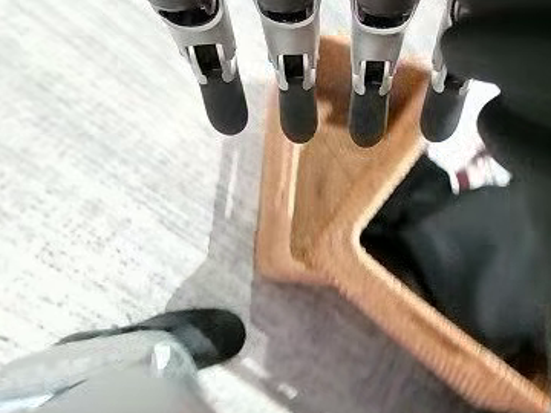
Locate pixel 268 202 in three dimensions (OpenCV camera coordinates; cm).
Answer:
(-0.7, -0.4, 55.3)

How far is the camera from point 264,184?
0.58 meters

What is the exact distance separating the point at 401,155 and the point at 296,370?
11.91 inches

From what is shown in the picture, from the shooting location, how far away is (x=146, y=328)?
1.657 feet

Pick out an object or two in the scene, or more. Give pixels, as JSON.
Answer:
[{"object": "basket", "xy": [346, 224]}]

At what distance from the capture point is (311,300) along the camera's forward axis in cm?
59.4

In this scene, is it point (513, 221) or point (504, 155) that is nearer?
point (504, 155)

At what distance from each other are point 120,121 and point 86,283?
189 millimetres

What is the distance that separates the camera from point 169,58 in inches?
24.19

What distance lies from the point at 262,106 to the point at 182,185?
15.2 cm

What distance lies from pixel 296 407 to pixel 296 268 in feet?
0.60

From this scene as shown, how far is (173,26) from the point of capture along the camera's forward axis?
0.13 meters

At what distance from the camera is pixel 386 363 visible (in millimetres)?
602

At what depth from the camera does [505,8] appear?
0.177 ft

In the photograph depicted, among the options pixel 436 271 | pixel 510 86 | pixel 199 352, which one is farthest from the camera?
pixel 199 352

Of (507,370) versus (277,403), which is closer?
(507,370)

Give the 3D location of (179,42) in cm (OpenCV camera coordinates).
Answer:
(-2.6, -4.6, 13.9)

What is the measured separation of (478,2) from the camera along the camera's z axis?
58mm
